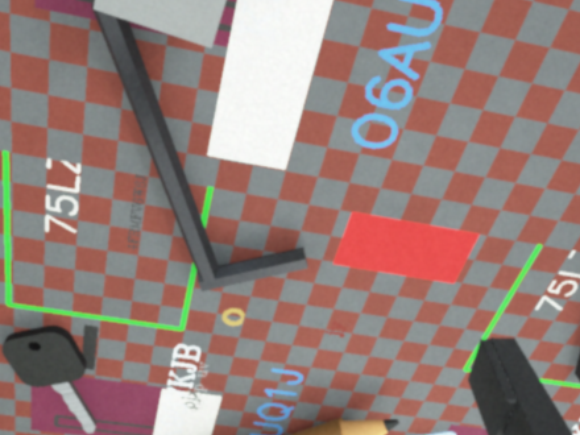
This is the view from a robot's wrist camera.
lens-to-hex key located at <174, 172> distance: 5.7 inches
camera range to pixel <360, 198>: 6.3 inches
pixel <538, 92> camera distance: 5.8 inches
